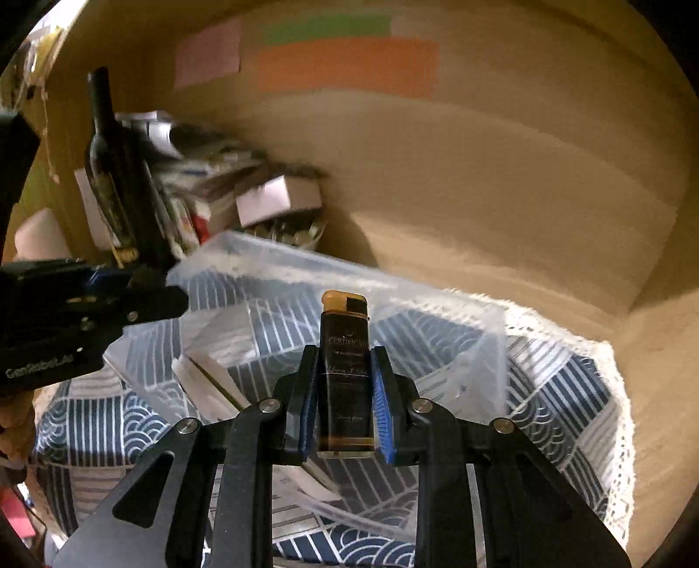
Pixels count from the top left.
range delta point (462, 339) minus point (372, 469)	0.080m
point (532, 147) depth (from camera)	0.175m
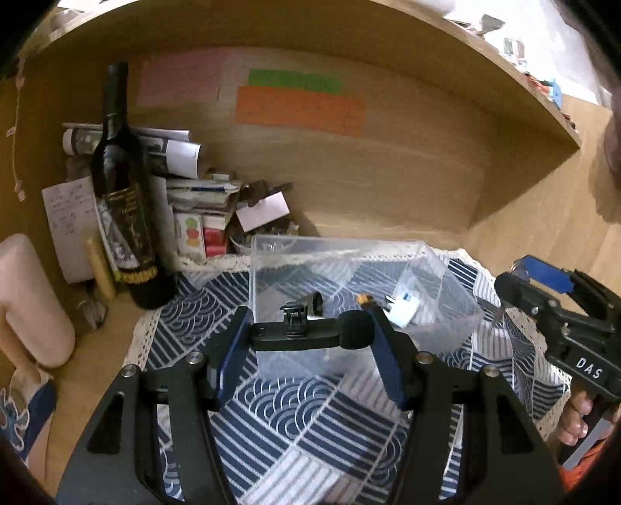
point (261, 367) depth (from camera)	0.190m
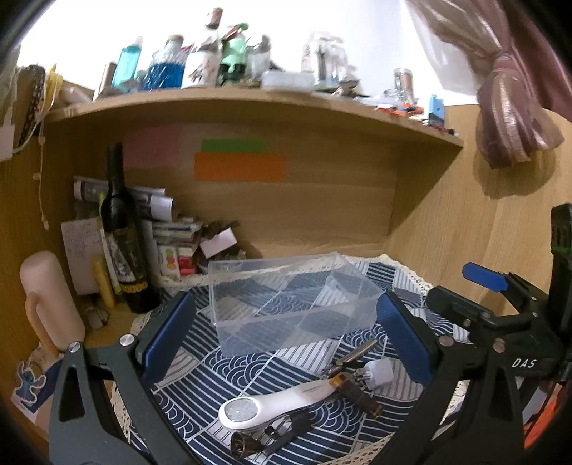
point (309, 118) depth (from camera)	0.337m
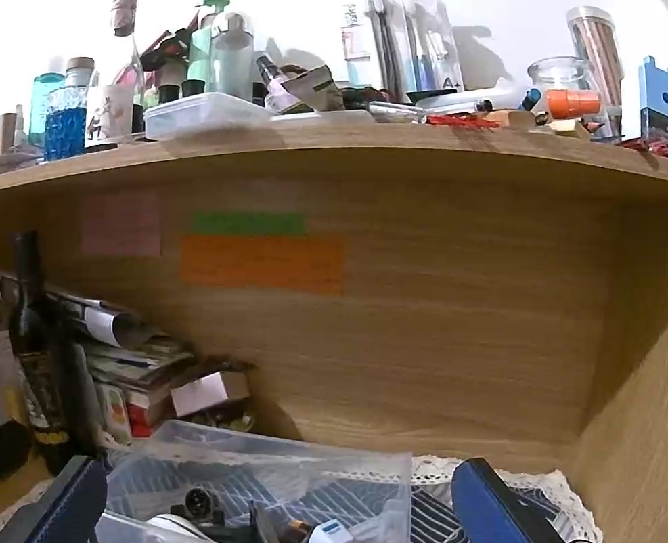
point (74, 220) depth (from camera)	0.526m
